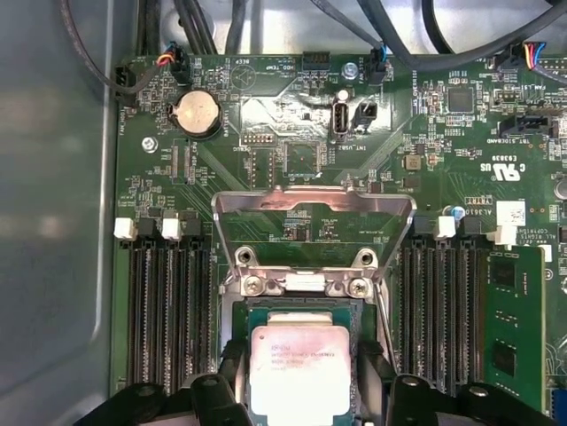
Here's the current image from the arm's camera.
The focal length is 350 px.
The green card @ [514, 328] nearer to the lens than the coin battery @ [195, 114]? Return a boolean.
True
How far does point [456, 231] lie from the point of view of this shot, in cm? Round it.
About 15 cm.
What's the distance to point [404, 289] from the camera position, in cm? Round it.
About 16 cm from the camera.
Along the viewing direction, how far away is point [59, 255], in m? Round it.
Roughly 0.13 m.
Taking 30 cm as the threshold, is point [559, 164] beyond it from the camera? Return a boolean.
False
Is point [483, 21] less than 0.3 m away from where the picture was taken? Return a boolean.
True
